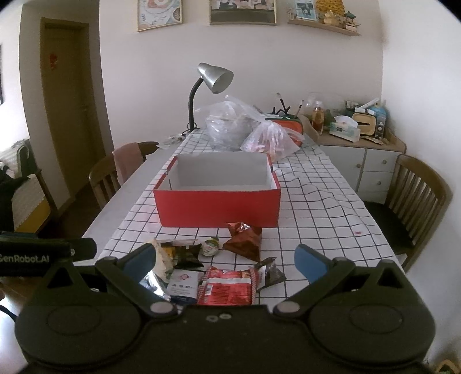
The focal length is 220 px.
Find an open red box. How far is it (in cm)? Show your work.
Location: (217, 206)
Endpoints: (153, 190), (280, 189)
Size in pixels = sqrt((280 - 153)**2 + (190 - 189)**2) = 127 px
Physical size ~ 27.3 cm
Depth = focal length * physical size / size in pixels = 220 * 27.3 / 127 = 47.3 cm
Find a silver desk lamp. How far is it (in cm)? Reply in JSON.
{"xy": [214, 77], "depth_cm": 85.9}
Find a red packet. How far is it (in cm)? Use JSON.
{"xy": [228, 286], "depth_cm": 32.7}
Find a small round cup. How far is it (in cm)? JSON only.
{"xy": [211, 246], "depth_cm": 43.5}
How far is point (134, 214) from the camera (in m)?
0.561
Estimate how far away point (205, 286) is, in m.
0.356
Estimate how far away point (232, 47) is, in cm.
101.7
